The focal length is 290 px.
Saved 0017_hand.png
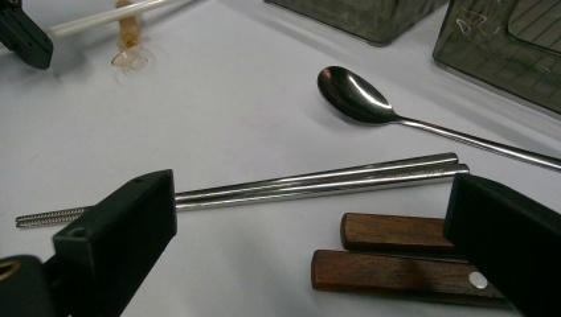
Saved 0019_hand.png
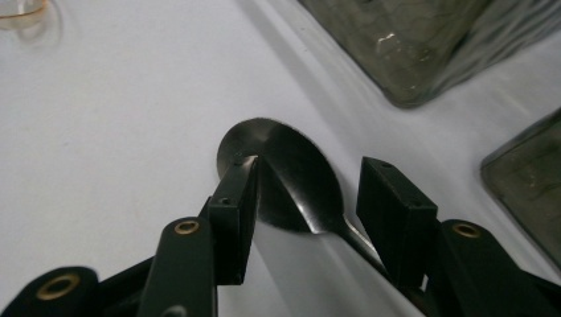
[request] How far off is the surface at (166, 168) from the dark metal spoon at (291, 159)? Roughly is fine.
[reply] 5 cm
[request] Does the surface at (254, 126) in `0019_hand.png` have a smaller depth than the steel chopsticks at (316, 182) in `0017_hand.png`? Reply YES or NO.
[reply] YES
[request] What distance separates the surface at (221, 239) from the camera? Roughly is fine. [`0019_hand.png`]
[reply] 6 cm
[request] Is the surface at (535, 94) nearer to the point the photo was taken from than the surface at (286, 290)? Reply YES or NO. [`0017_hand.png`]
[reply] NO
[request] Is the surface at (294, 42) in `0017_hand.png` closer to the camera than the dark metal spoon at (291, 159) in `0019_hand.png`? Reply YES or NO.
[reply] NO
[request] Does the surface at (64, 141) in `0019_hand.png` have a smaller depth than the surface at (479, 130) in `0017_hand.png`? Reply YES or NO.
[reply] YES
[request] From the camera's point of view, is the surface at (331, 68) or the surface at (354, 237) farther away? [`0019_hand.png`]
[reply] the surface at (331, 68)
